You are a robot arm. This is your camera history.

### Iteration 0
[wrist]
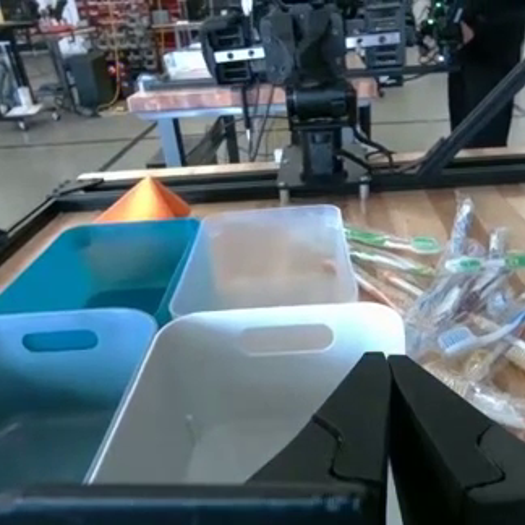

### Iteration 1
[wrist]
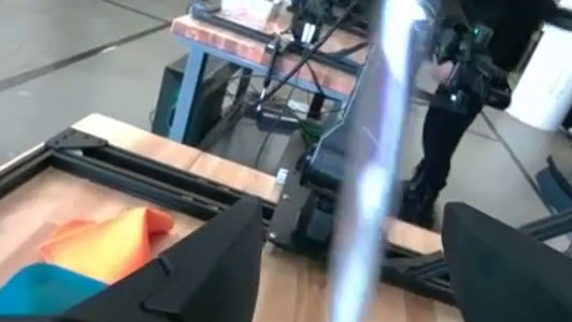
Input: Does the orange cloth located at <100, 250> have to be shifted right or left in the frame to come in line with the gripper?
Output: Right.
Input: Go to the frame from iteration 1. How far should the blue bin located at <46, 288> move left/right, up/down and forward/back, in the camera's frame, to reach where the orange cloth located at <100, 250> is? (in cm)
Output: Right by 2.4 cm, up by 2.1 cm, forward by 4.9 cm.
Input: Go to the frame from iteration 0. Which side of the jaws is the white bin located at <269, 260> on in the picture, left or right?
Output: Left.
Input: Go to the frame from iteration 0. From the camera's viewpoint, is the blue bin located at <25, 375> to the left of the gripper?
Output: Yes.
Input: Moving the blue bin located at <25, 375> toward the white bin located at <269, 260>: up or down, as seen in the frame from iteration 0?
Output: Up.
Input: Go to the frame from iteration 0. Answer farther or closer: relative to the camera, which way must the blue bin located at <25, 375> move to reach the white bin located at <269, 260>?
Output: Farther.
